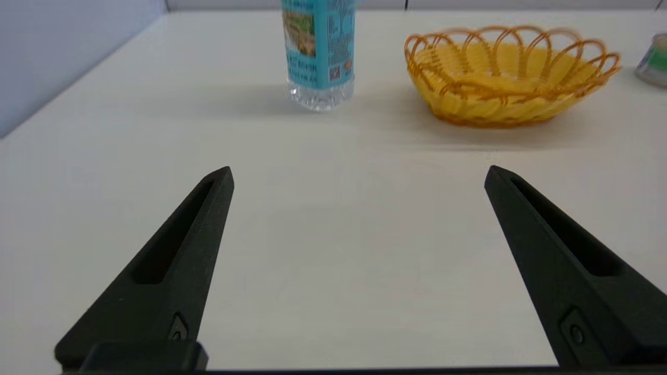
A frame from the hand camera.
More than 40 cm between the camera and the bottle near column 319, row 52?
nope
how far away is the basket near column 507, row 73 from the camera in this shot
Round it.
approx. 34 cm
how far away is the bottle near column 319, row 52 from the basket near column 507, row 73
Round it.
approx. 20 cm
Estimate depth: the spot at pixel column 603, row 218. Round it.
approx. 23 cm
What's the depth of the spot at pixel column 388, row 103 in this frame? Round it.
approx. 34 cm
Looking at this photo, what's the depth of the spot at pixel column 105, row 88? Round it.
approx. 37 cm
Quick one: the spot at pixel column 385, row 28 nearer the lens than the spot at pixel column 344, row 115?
nope
